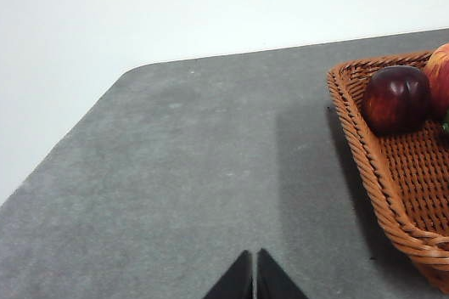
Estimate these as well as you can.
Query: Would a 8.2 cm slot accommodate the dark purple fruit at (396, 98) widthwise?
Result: Yes.
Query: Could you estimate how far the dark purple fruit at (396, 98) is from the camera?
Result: 0.346 m.
